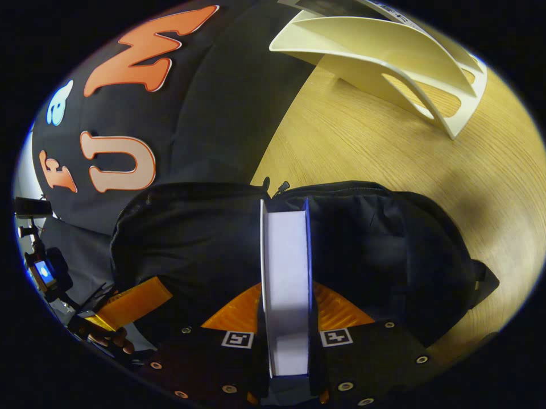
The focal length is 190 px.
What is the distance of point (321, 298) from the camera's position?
0.10 metres

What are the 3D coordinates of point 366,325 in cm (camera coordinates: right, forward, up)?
(4.3, 6.0, -6.4)

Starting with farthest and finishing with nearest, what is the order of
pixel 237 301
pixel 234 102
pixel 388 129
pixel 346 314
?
pixel 234 102 → pixel 388 129 → pixel 237 301 → pixel 346 314

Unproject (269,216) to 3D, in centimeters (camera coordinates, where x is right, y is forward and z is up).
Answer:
(-0.2, 13.0, -1.0)

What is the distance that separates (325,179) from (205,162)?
0.43 meters

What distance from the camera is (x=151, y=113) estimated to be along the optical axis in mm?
359

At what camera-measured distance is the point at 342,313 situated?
82 mm

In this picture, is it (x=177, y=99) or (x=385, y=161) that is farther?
(x=177, y=99)

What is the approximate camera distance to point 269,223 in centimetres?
12.8

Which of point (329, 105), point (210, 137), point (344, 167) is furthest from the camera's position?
point (210, 137)

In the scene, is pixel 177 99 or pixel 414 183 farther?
pixel 177 99

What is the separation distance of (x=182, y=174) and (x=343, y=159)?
53.2cm

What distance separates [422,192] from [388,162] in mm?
66

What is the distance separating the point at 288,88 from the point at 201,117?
0.26 meters

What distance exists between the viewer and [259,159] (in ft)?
2.12

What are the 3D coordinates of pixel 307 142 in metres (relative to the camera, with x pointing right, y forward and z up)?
(0.075, 0.381, 0.155)

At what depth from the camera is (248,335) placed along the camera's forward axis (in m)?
0.06

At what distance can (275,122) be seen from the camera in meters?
0.53

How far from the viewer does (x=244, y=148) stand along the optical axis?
0.58 meters

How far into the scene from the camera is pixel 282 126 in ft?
1.71

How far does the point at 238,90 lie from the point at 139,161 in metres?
0.40
